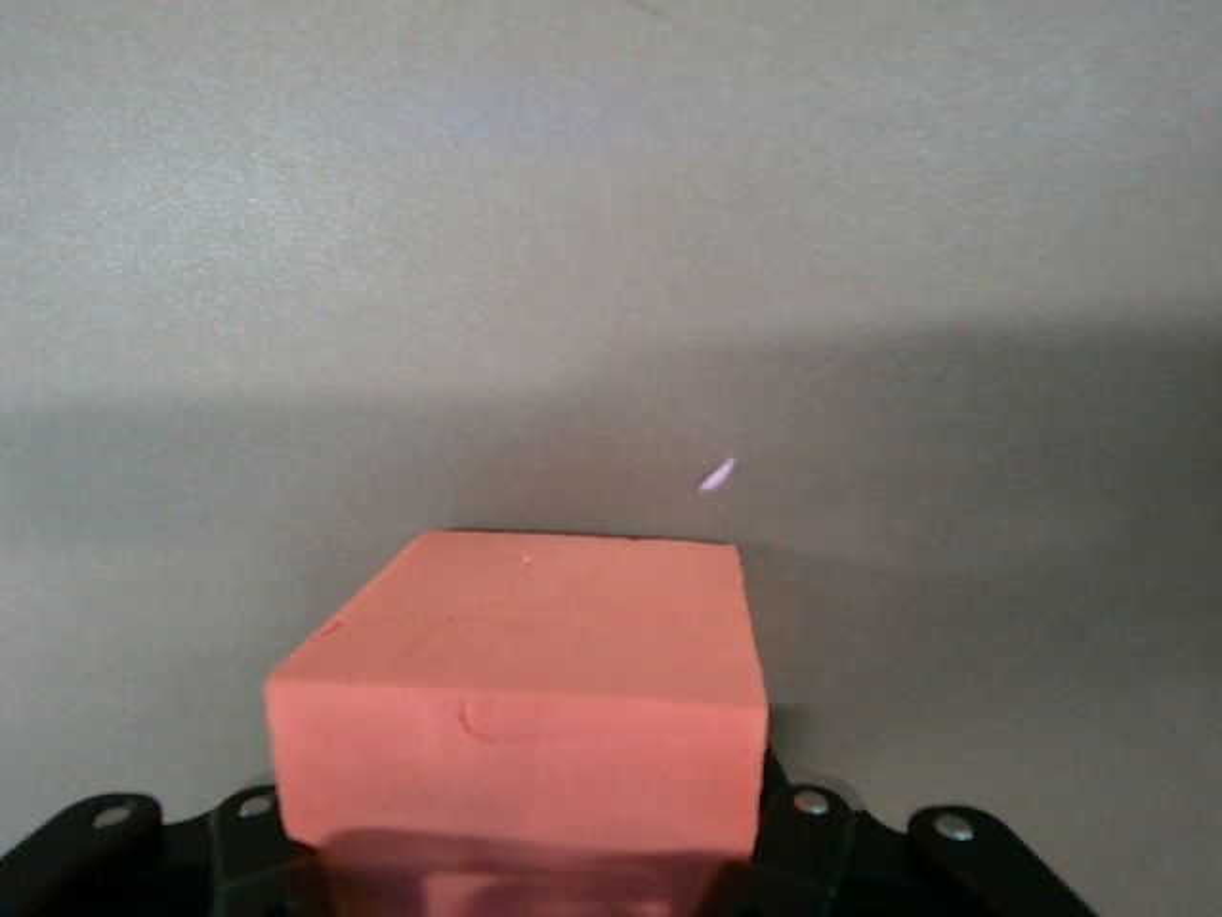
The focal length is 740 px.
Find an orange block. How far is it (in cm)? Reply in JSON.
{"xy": [527, 717], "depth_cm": 9.1}
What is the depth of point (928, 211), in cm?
12.8
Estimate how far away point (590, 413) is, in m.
0.140
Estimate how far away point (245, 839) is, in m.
0.100
